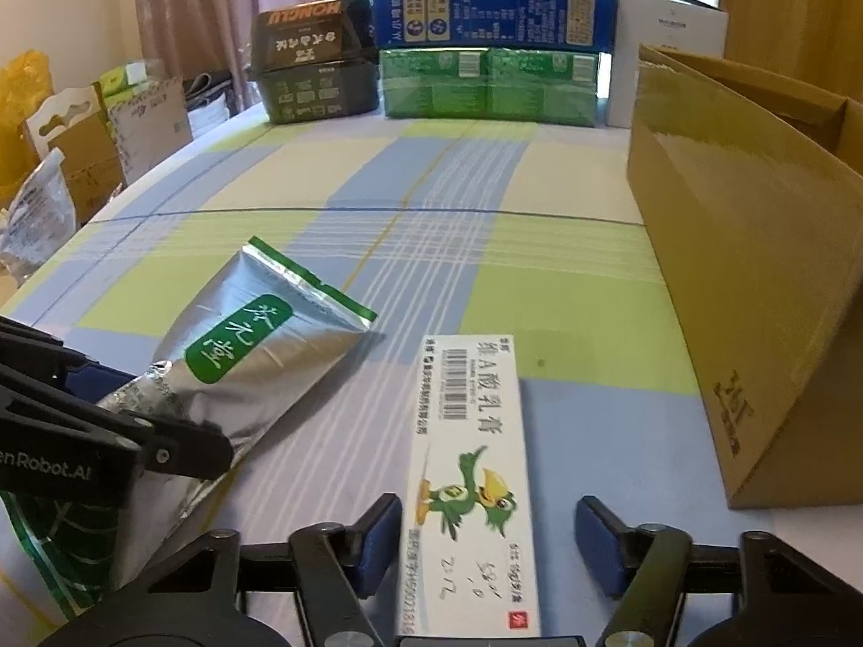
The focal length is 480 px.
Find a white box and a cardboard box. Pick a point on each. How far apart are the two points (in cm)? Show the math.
White box: pixel (466, 582), depth ≈ 11.4 cm
Cardboard box: pixel (530, 13), depth ≈ 41.1 cm
Gap in the image plane ≈ 47.3 cm
Depth gap = 41.1 − 11.4 = 29.7 cm
Distance = √(gap in the image plane² + depth gap²) = √(47.3² + 29.7²) = 55.9 cm
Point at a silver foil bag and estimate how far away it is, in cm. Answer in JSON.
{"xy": [264, 331], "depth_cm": 18.9}
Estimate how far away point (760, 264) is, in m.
0.146
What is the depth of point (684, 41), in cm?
41.1
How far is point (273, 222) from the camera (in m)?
0.344
